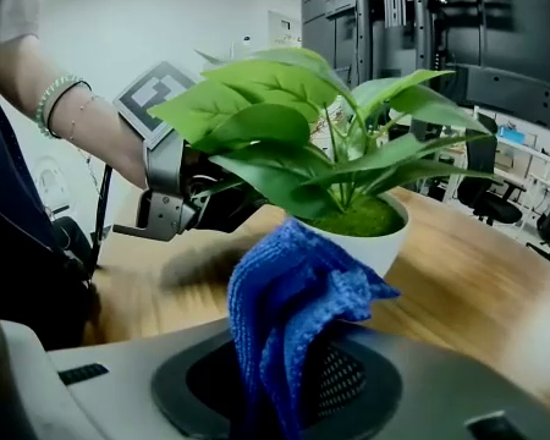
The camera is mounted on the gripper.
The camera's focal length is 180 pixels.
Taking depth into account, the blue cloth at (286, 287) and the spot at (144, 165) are 13.6 centimetres apart.
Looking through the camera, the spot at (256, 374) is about 7.0 centimetres away.
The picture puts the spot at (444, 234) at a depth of 22.4 centimetres.
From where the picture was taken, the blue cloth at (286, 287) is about 7.7 centimetres away.
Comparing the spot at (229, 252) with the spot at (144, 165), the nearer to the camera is the spot at (144, 165).
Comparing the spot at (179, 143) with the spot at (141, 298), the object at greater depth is the spot at (141, 298).
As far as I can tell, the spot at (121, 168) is 14.4 centimetres from the camera.
